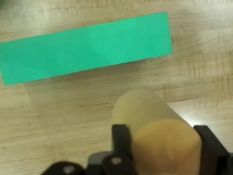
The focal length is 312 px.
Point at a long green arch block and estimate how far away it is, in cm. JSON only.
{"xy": [84, 49], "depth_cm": 26.9}
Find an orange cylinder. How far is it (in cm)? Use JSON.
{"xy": [167, 157], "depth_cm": 15.0}
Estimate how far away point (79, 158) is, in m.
0.368
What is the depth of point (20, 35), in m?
0.336
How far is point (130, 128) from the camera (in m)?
0.161
